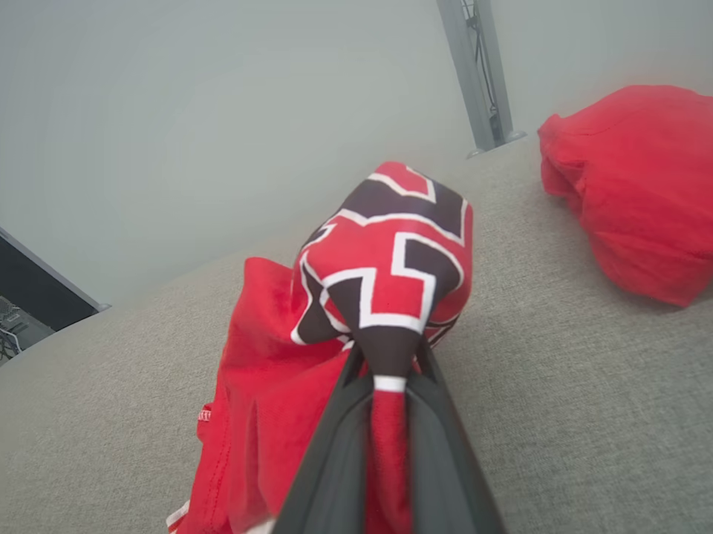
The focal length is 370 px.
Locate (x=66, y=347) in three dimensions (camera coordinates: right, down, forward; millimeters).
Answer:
(-403, 113, 522)

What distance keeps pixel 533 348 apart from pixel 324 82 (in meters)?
0.563

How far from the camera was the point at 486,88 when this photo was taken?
60.7 centimetres

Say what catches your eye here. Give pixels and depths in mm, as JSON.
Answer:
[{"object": "cloth", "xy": [386, 274], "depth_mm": 89}]

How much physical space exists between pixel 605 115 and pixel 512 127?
1.478 feet

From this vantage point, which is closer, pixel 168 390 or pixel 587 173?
pixel 587 173

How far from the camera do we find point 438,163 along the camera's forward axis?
67.8 centimetres

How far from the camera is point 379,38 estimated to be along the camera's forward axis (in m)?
0.574

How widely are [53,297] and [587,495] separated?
5.698 ft

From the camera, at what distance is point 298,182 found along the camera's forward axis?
71.6 cm

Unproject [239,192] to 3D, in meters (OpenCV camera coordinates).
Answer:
(-0.224, -0.142, 0.733)

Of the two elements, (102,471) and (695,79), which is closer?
(102,471)

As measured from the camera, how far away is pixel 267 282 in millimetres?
145

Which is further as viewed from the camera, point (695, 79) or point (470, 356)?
point (695, 79)

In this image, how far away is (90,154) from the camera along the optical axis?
69.9cm

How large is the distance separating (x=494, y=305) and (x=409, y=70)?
50.3 cm

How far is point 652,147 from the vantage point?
0.622 ft

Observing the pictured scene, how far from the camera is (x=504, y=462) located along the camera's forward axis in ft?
0.505
